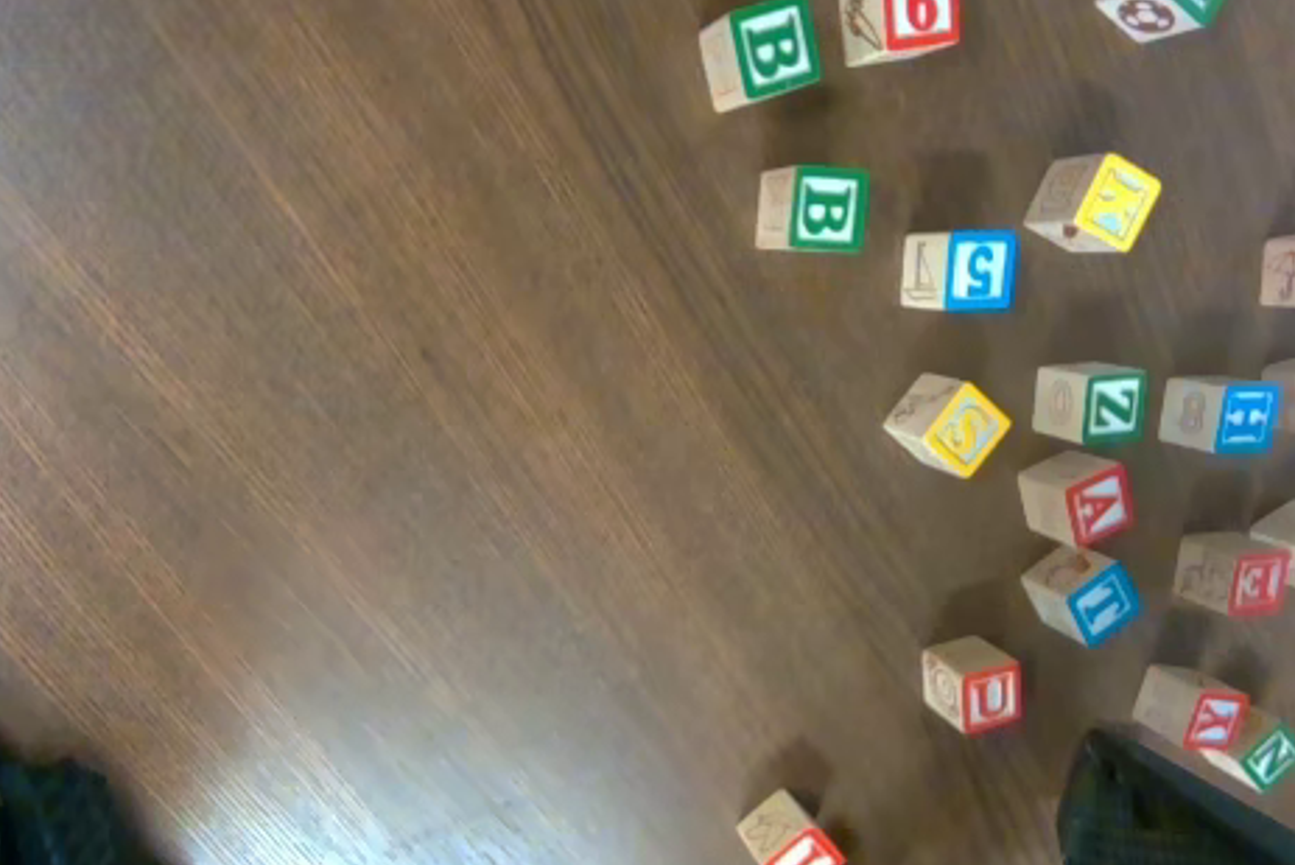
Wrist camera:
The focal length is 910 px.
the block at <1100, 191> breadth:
4.3 centimeters
